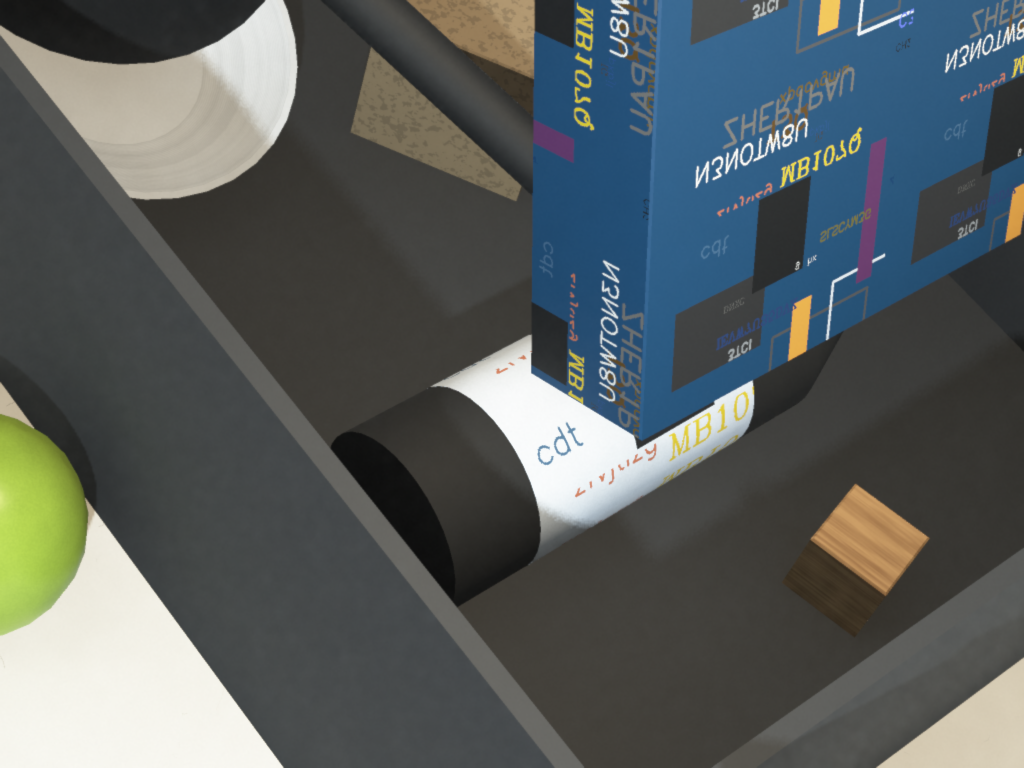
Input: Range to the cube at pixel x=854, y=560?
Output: About 799 millimetres from the camera.
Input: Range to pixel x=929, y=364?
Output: About 913 millimetres from the camera.
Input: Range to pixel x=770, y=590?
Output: About 826 millimetres from the camera.
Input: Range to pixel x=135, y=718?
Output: About 738 millimetres from the camera.
